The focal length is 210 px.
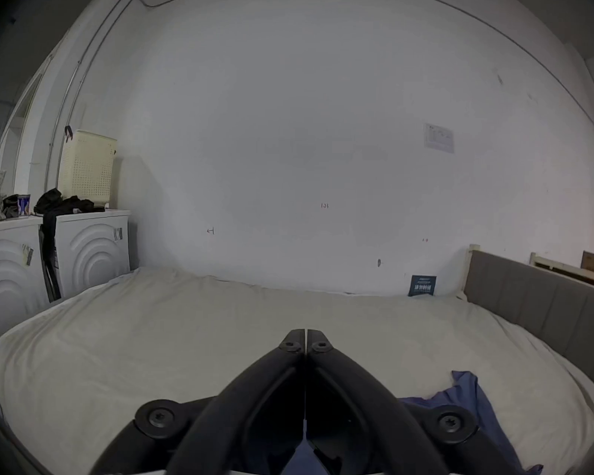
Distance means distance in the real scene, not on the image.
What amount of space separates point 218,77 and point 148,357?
1.510 m

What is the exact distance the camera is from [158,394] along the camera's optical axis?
0.320 meters

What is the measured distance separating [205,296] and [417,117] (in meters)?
1.494

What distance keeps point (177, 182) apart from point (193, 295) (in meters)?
0.736

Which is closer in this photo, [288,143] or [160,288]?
[160,288]

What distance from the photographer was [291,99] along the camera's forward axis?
1054mm

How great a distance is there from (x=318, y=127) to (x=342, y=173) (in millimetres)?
294

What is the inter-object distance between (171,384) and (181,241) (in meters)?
1.004

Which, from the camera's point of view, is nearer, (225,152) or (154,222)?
(225,152)

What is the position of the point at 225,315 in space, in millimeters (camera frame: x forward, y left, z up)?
(736, 272, -293)

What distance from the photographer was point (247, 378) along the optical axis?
66 mm

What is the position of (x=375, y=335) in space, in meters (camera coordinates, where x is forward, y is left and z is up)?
(0.669, -0.278, -0.350)

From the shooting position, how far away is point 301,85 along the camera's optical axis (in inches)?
40.83

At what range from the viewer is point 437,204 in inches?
41.42

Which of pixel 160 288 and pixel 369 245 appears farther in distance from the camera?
pixel 369 245

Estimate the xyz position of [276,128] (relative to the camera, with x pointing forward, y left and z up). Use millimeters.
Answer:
(1085, 120, 606)

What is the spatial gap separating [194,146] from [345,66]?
1.044 metres

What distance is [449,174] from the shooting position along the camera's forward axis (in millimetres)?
1022

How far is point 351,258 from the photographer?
3.715 ft

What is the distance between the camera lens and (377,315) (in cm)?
83.7

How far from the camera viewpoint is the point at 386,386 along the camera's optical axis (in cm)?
42.2
